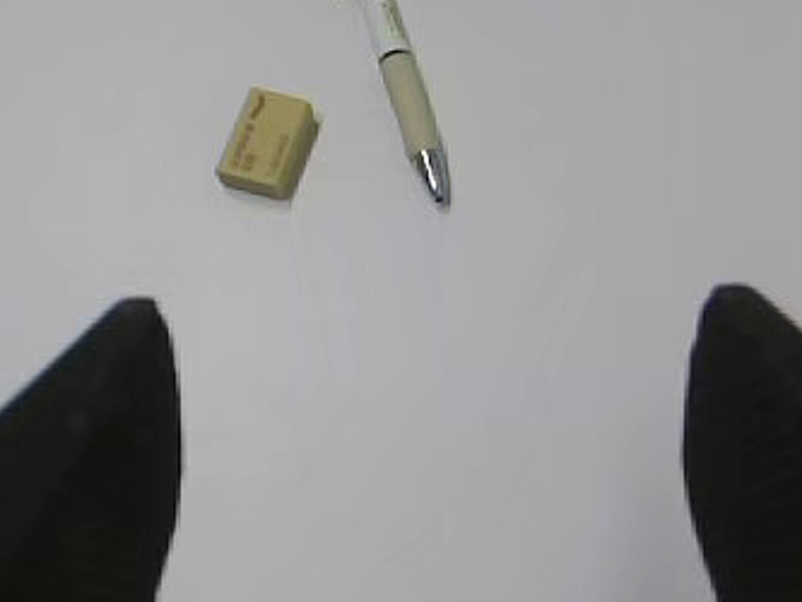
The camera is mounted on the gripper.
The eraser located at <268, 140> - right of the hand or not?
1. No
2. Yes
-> 1.
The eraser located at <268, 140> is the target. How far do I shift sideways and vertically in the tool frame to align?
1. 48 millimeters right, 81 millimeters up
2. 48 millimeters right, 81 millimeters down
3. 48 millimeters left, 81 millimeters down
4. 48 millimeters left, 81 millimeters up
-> 3.
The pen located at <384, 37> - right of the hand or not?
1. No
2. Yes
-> 1.
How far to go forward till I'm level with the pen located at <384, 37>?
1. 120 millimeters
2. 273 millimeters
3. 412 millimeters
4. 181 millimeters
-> 2.
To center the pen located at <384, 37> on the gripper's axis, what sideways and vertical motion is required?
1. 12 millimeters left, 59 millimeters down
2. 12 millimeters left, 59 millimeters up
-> 1.
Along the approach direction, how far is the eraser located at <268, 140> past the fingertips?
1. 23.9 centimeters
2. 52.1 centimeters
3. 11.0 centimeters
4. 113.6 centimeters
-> 1.
